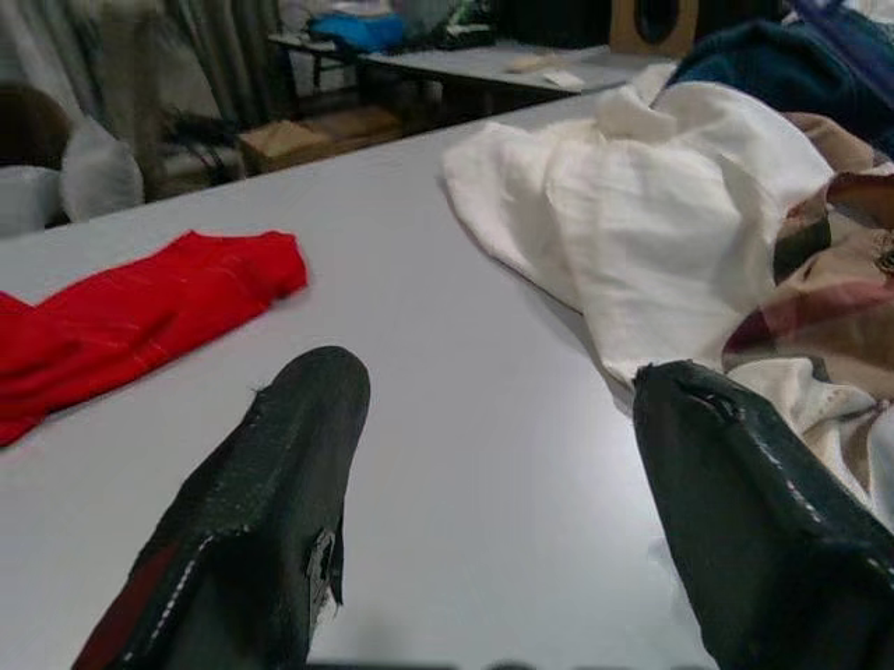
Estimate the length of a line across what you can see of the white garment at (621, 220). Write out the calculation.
Actual size: about 18.3 cm
Endpoints: (551, 292), (746, 95)
Apparent size = sqrt((746 - 551)^2 + (292 - 95)^2) = 277 px
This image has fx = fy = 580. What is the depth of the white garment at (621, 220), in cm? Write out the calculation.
Distance from the camera = focal length * actual size / apparent size = 580 * 18.3 / 277 = 38.3 cm
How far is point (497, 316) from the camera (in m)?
0.411
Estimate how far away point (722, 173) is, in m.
0.362
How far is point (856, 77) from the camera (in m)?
0.384
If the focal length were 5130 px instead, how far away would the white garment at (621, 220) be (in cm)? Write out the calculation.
Distance from the camera = focal length * actual size / apparent size = 5130 * 18.3 / 277 = 338.9 cm
